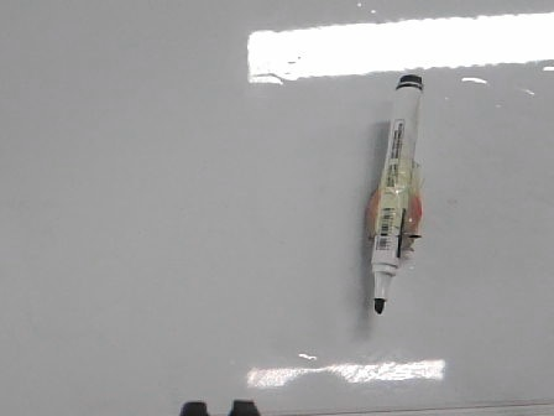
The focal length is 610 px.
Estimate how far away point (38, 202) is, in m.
0.355
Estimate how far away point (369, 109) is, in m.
0.374
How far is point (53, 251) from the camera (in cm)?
34.7
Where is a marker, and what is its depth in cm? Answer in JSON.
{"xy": [395, 207], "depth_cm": 33.4}
